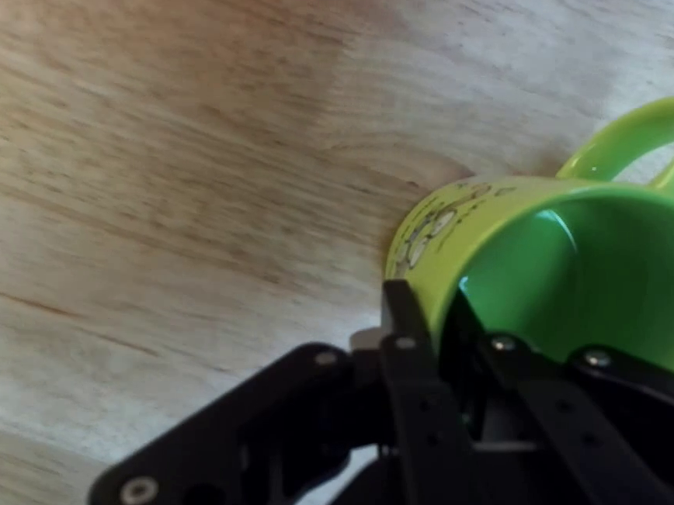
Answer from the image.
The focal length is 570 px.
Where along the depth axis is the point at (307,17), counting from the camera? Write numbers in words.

twenty-two centimetres

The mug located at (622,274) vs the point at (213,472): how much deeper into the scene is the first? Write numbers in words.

eleven centimetres

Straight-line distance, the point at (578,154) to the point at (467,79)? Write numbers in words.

five centimetres

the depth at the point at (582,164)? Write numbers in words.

twenty-two centimetres

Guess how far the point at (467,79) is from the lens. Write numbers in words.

twenty-three centimetres

